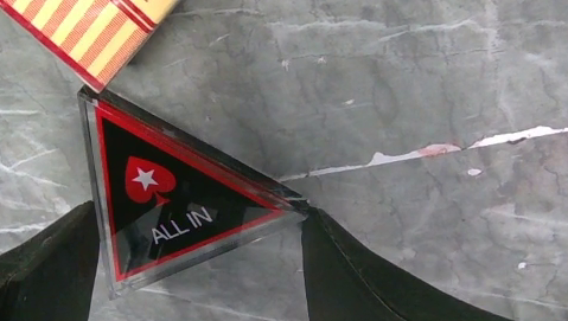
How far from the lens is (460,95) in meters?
0.134

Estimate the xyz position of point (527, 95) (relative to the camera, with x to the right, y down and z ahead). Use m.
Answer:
(0.059, -0.016, 0.133)

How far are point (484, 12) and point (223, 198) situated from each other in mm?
79

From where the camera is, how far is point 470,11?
0.124m

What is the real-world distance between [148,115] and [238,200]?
0.034 m

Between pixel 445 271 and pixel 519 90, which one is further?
pixel 445 271

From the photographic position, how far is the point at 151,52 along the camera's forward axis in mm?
131

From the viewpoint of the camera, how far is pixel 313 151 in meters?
0.143

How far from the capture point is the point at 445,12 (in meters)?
0.124

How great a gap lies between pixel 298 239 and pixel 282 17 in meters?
0.068

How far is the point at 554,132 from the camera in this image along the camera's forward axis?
0.138 meters

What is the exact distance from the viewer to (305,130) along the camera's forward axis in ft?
0.460

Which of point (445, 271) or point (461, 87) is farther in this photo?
point (445, 271)

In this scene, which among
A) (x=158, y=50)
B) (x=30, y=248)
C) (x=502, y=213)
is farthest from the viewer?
(x=502, y=213)

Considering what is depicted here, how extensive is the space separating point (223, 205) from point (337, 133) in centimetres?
3.7

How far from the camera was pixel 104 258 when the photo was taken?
0.150 meters

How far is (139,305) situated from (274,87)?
0.094 m

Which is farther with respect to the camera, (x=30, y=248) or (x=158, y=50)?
(x=158, y=50)

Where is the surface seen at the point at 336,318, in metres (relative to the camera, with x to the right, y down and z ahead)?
(0.010, 0.032, 0.108)

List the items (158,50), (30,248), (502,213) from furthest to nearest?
(502,213)
(158,50)
(30,248)

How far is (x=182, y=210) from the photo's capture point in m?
0.141

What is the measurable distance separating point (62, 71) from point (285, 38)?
0.061 metres

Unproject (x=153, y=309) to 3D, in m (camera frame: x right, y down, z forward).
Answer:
(-0.046, 0.052, 0.176)
